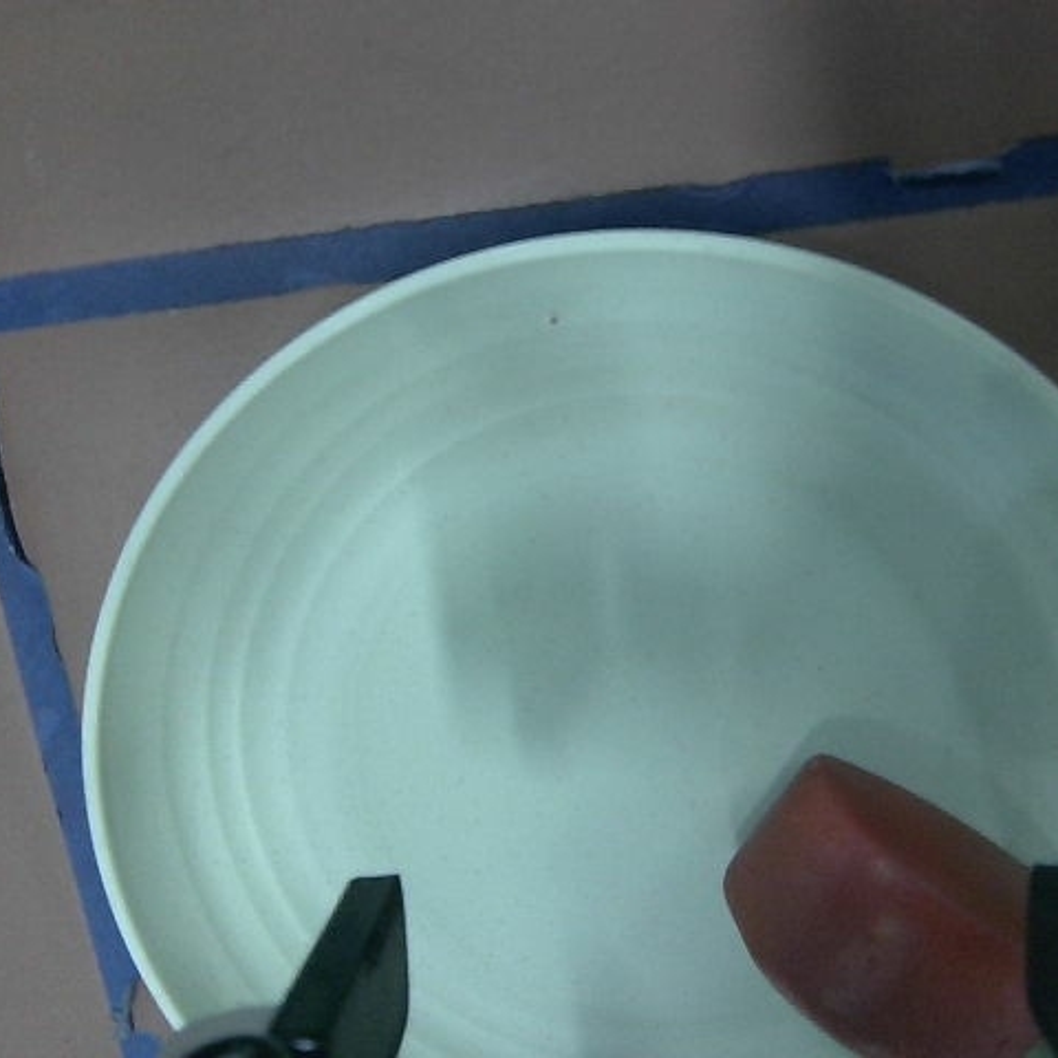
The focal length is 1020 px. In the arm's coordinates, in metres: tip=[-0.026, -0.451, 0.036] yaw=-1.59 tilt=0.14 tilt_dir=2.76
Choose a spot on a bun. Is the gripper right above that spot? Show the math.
Bun: at (889, 929)
Going straight down, the gripper lands at: (702, 773)
Offset right in the picture ≈ 0.031 m
Offset up in the picture ≈ -0.014 m
Picture right, in the arm's axes = (cos(yaw), sin(yaw)) = (cos(-1.59), sin(-1.59)) = (-0.019, -1.000)
Picture up, in the arm's axes = (-sin(yaw), cos(yaw)) = (1.000, -0.019)
Move = offset right × picture right + offset up × picture up = 0.031 × (-0.019, -1.000) + (-0.014) × (1.000, -0.019) = (-0.015, -0.031) m
New position = tip + move = (-0.026, -0.451) + (-0.015, -0.031) = (-0.041, -0.482) m
Distance to move = √((-0.015)² + (-0.031)²) = 0.034 m
Lined up (within 0.02 m)? 0.034 ≥ 0.02, so no
